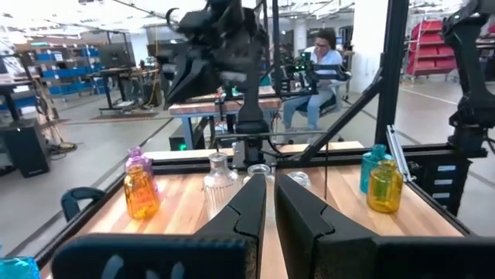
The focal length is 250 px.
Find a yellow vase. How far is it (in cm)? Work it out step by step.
Pixel: (385, 177)
Endpoints: (381, 211), (388, 161)
Apparent span = sqrt((388 - 381)^2 + (211 - 161)^2) = 50 px
Actual span: about 10.3 cm
Distance from the camera = focal length * actual span / apparent span = 250 * 10.3 / 50 = 51.5 cm
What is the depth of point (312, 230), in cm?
6.1
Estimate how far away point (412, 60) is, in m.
5.367
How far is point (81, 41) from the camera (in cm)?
533.4
